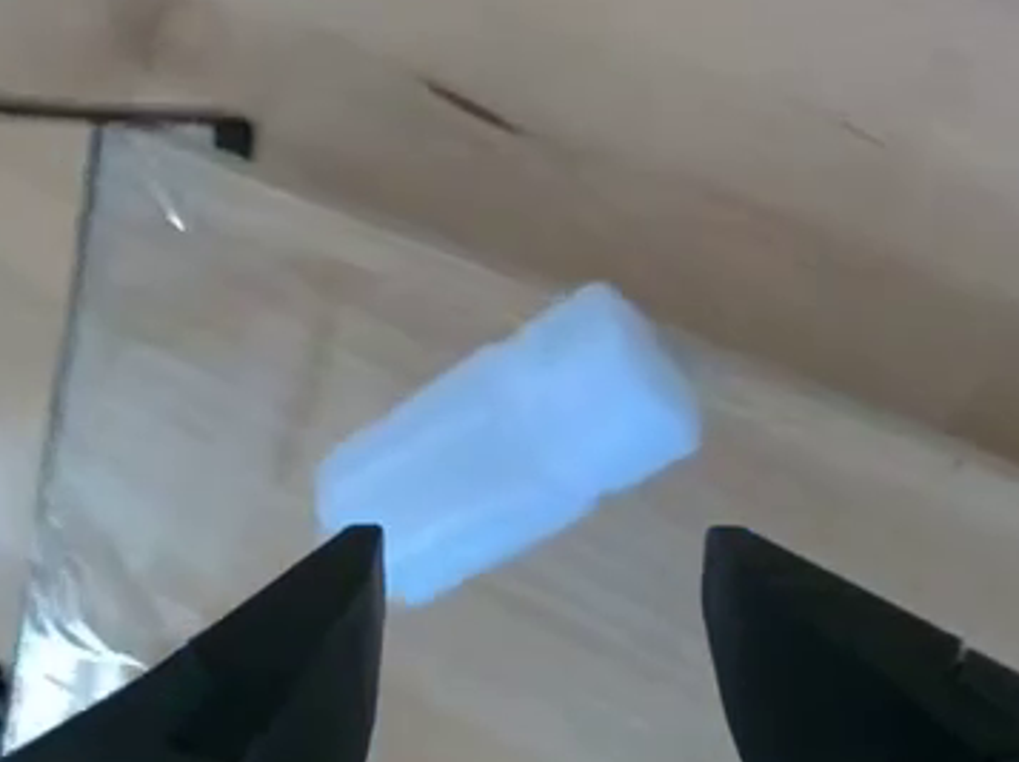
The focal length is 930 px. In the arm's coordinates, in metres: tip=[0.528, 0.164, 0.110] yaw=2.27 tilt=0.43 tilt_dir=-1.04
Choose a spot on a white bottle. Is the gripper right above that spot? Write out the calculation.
White bottle: pixel (560, 415)
Going straight down, the gripper lands at: (652, 445)
Error right in the picture ≈ -0.013 m
Error up in the picture ≈ 0.005 m
Picture right, in the arm's axes = (cos(yaw), sin(yaw)) = (cos(2.27), sin(2.27)) = (-0.644, 0.765)
Picture up, in the arm's axes = (-sin(yaw), cos(yaw)) = (-0.765, -0.644)
Move = error right × picture right + error up × picture up = -0.013 × (-0.644, 0.765) + 0.005 × (-0.765, -0.644) = (0.005, -0.013) m
Goal = tip + move = (0.528, 0.164) + (0.005, -0.013) = (0.533, 0.151) m
Length of the move = √(0.005² + (-0.013)²) = 0.014 m
Lined up (within 0.02 m)? 0.014 < 0.02, so yes
